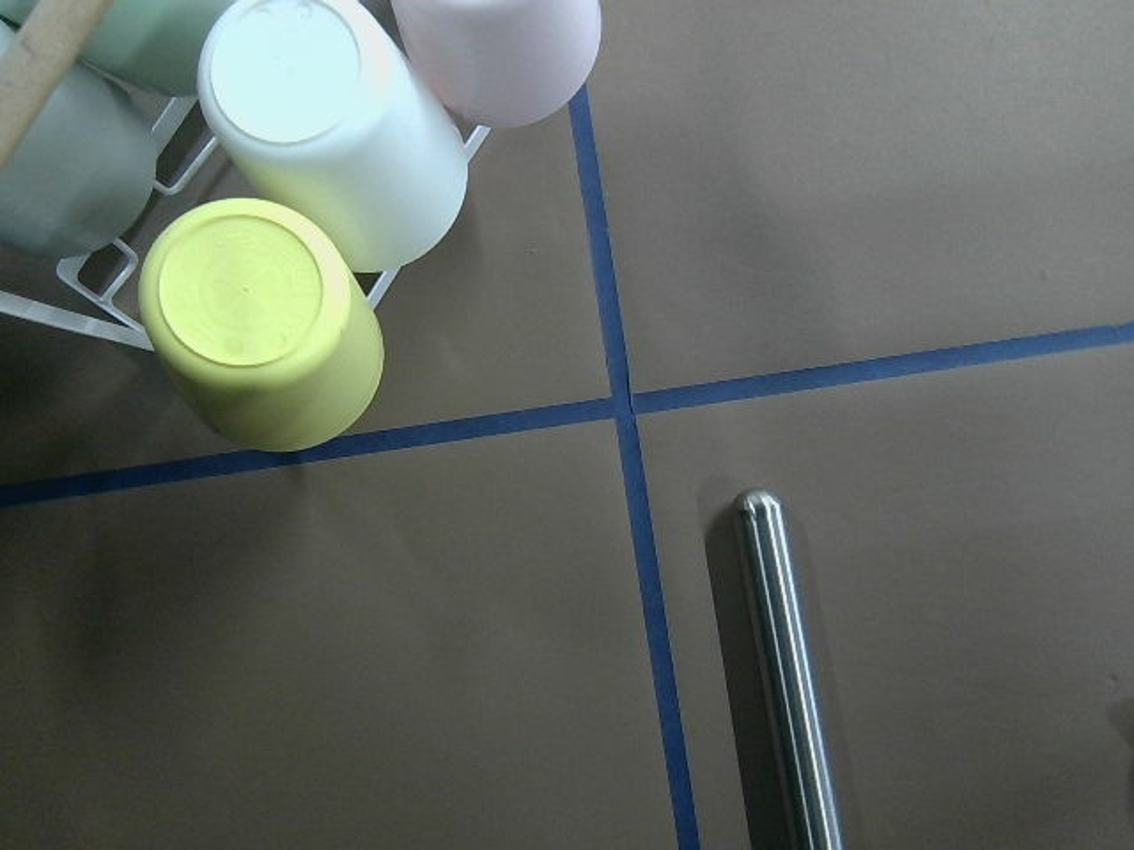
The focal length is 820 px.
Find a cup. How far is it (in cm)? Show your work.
Location: (257, 317)
Opposite edges: (168, 375), (352, 274)
Size in the image = √((352 - 168)² + (375 - 274)²) = 210 px
Physical size ≈ 5.9 cm
Depth = focal length × physical size / size in the image = 820 × 5.9 / 210 = 23.0 cm
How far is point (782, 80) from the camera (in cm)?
39.2
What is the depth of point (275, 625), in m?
0.381
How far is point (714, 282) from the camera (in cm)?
38.8
